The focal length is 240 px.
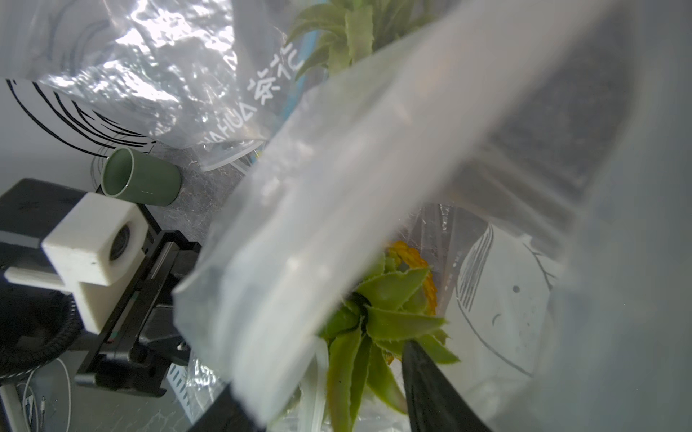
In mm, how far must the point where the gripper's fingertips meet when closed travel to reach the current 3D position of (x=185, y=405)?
421

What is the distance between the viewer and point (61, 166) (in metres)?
0.461

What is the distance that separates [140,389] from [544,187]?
0.384 meters

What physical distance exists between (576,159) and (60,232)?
39.8 cm

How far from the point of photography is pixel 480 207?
10.73 inches

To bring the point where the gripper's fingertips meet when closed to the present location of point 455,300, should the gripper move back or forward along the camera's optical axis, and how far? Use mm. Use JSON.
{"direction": "forward", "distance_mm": 174}

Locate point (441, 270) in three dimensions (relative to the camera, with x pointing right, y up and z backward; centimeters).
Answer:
(11.7, -6.0, -27.7)

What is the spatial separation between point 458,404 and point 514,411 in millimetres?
264

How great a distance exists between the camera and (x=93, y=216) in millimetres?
115

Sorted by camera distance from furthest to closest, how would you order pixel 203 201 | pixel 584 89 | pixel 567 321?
1. pixel 203 201
2. pixel 584 89
3. pixel 567 321

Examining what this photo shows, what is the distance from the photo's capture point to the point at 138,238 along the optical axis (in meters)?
0.144

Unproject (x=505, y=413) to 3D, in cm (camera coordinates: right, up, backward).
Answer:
(16.6, -18.5, -24.1)

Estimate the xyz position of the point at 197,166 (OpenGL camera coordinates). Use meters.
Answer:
(-0.254, 0.080, -0.433)

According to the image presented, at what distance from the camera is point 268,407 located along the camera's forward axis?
0.243ft

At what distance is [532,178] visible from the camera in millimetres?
260

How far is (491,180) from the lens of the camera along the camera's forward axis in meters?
0.273

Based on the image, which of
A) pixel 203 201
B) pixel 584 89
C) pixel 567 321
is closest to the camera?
pixel 567 321

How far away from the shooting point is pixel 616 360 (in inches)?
8.64

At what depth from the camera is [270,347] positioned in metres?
0.083

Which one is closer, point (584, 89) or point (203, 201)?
point (584, 89)

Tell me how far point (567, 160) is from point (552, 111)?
5.3 cm

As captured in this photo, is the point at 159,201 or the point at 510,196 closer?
the point at 510,196

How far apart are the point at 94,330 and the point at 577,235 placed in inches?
15.70

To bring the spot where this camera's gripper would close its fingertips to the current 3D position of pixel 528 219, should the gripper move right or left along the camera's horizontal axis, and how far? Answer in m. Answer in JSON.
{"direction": "right", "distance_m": 0.201}

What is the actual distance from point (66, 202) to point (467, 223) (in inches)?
12.50

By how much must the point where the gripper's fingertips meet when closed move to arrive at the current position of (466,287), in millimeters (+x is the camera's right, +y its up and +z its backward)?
(140, -24, -171)
